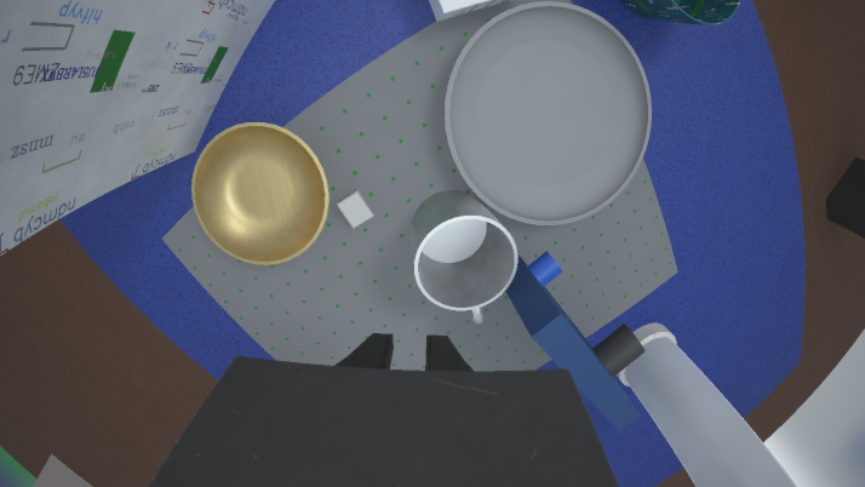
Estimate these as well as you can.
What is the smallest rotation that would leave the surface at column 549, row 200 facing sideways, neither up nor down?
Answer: Roughly 66°.
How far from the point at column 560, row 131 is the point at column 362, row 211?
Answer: Roughly 18.1 cm.
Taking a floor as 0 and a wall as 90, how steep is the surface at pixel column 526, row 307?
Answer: Roughly 90°.
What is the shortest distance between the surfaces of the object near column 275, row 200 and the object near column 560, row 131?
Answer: Roughly 9.6 cm.
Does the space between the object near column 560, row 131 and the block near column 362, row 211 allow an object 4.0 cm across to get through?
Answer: Yes.
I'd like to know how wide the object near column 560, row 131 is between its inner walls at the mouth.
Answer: Roughly 17.9 cm.
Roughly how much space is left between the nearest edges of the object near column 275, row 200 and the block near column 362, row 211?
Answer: Roughly 1.2 cm.
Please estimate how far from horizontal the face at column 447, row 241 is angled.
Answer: Roughly 0°.
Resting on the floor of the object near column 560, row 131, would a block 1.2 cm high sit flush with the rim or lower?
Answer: Yes.
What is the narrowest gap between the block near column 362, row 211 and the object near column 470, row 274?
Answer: Roughly 3.2 cm.
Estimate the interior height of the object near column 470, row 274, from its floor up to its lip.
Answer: Roughly 7.0 cm.
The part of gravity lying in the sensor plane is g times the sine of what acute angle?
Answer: Roughly 24°.
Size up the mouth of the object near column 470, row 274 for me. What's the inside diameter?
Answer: Roughly 6.9 cm.
